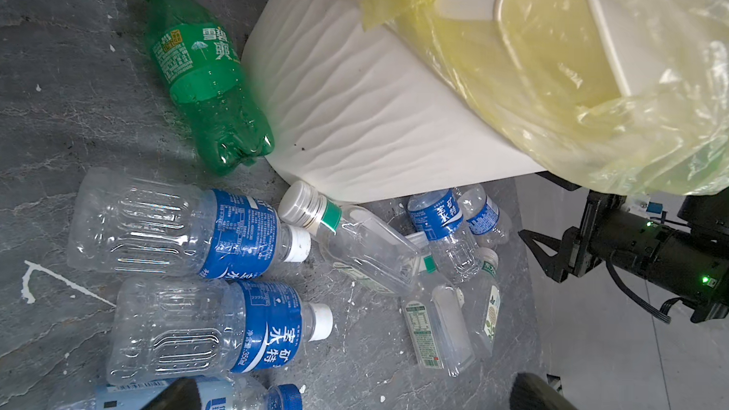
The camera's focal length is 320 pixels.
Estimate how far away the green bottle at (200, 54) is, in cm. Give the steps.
True size ≈ 5.8 cm
Edges: (161, 74), (231, 40)
Apparent size = √((231 - 161)² + (74 - 40)²) = 78 px
Depth = focal length · true size / apparent size = 320 · 5.8 / 78 = 23.8 cm
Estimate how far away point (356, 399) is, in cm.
35.4
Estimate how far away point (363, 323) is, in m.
0.38
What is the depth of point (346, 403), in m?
0.35
